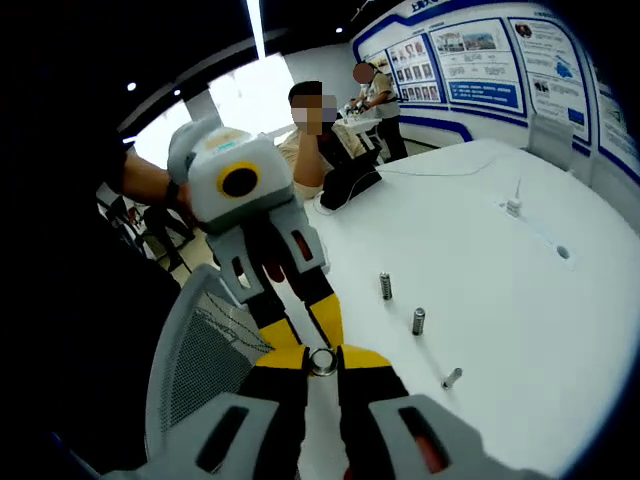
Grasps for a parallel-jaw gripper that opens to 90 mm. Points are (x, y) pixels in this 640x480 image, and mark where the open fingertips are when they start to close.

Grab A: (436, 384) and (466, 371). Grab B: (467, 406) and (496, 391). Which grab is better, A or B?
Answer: A

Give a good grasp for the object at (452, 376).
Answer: [[440, 384], [463, 372]]

